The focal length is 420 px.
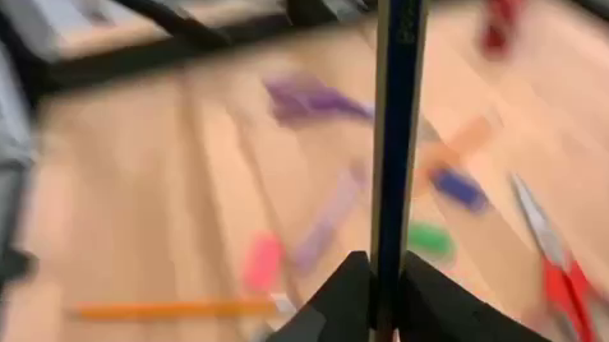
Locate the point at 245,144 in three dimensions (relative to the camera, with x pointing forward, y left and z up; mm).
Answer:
(448, 61, 27)

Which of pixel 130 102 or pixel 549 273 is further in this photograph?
pixel 130 102

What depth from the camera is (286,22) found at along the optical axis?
0.591 m

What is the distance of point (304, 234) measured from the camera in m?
0.357

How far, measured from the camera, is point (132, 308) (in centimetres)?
32.8

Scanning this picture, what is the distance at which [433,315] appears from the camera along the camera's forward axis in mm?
69

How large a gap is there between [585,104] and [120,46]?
22.82 inches

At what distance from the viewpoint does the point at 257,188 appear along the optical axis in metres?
0.402

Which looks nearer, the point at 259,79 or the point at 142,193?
the point at 142,193

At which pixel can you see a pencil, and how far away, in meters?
[396,116], 0.068 meters

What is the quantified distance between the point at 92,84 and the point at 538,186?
53.6cm

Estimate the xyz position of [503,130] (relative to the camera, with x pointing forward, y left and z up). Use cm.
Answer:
(41.1, -20.4, 4.1)

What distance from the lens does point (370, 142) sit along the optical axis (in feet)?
1.391

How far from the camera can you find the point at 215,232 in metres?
0.373

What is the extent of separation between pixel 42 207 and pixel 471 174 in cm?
41.6

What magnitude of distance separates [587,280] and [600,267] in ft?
0.082

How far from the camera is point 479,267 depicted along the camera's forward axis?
0.313 meters
